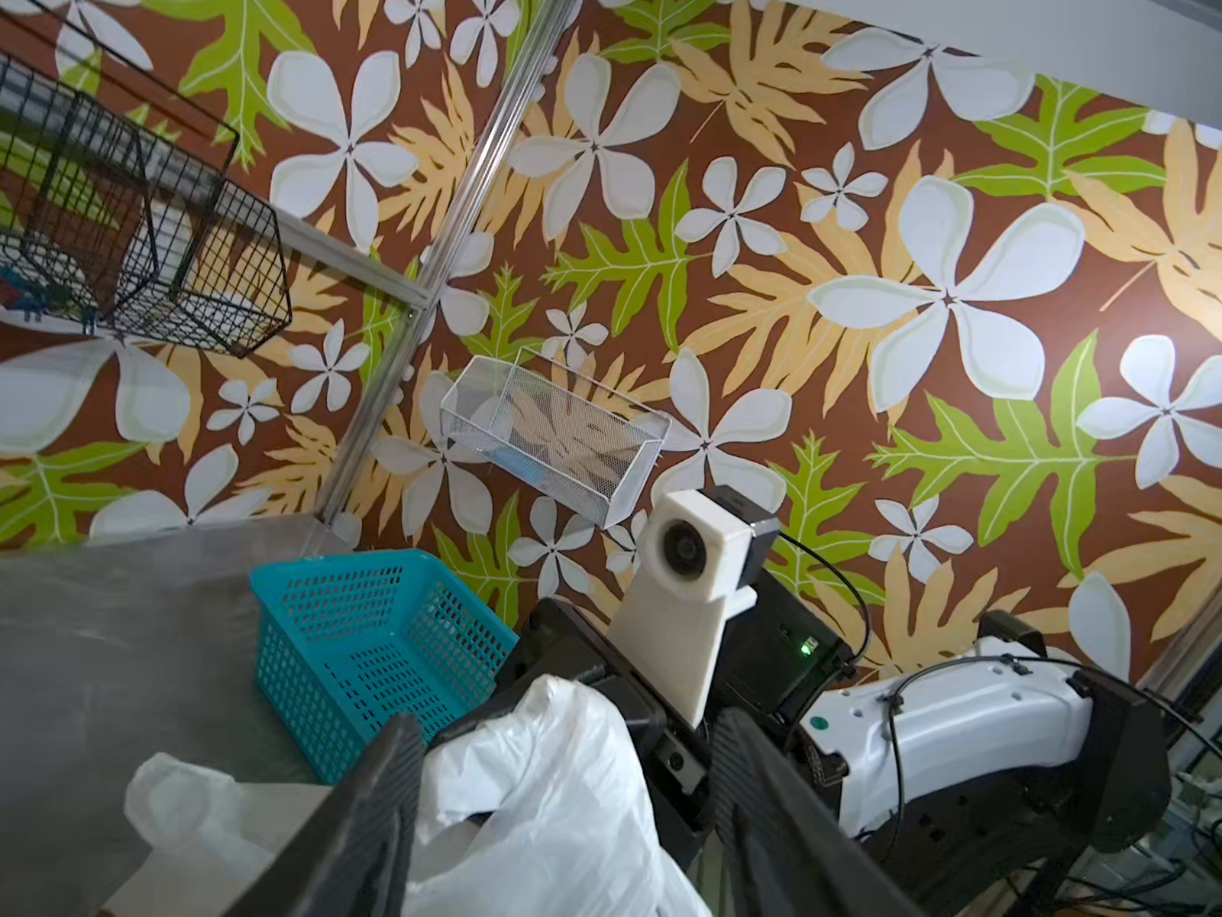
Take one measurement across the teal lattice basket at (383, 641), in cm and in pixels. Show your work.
Actual size ≈ 24.6 cm
Edge pixels: (269, 701), (459, 579)
Apparent size = √((459 - 269)² + (701 - 579)²) = 226 px
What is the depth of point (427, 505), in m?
0.857
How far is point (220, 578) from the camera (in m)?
0.617
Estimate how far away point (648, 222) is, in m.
0.732
